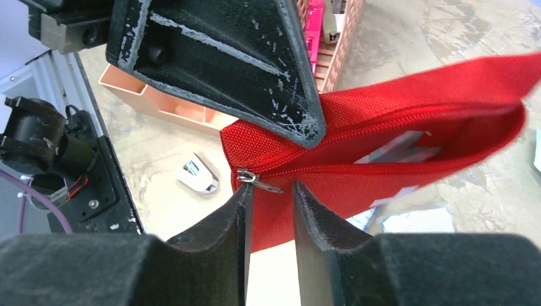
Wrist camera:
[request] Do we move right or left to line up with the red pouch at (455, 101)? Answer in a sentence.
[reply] To bring the tool in line with the red pouch at (455, 101), nudge it right.
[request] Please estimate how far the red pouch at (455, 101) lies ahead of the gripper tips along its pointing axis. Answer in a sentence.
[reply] Depth-wise, along the approach, the red pouch at (455, 101) lies in front of the fingers by 0.015 metres.
